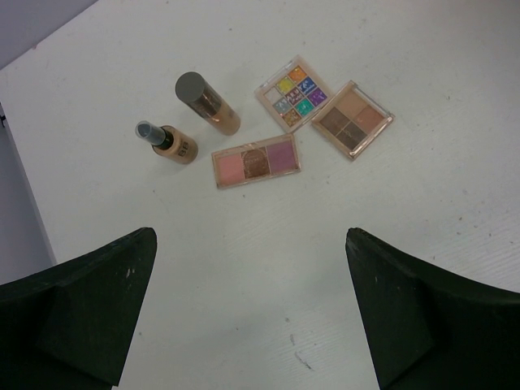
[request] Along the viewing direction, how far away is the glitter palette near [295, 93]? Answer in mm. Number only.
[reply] 384
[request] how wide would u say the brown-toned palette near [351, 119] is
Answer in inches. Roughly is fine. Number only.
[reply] 3
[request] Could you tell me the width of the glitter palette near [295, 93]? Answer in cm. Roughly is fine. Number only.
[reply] 7
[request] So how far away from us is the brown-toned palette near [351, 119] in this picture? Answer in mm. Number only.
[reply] 365
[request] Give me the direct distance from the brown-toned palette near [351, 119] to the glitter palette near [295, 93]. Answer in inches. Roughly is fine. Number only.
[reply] 3
